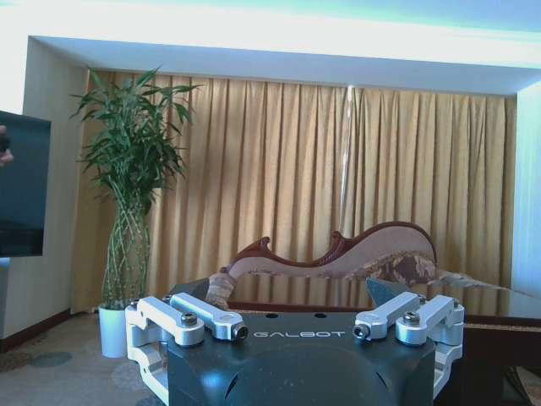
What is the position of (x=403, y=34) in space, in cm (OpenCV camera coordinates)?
(96.2, -126.4, 241.7)

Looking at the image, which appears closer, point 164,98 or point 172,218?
point 164,98

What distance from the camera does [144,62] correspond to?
2.77 m

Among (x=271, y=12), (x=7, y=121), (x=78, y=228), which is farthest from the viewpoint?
(x=78, y=228)

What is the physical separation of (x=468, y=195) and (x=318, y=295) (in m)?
2.75

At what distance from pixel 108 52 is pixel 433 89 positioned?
2780 mm

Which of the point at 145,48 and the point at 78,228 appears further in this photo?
the point at 78,228

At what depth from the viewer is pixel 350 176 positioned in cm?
319.9

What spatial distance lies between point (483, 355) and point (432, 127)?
106.65 inches

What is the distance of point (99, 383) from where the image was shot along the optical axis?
6.585 ft

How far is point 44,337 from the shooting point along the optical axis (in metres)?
2.61

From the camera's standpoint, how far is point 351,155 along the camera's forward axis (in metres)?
3.20

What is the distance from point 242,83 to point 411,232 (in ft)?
6.74

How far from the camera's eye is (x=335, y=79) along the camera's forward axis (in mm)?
2923

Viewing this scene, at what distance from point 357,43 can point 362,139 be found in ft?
3.33

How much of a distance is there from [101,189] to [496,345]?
3.15 m

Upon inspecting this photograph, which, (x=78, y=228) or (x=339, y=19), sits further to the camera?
(x=78, y=228)

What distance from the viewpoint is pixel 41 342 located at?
2539mm

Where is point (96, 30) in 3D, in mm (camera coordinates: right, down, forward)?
(-1272, -1279, 2395)

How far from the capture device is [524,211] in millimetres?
2682

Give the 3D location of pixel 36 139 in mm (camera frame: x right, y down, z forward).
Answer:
(-1602, -462, 2246)

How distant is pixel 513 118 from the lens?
3207 millimetres

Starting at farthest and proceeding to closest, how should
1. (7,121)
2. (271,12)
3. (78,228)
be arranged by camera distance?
1. (78,228)
2. (271,12)
3. (7,121)
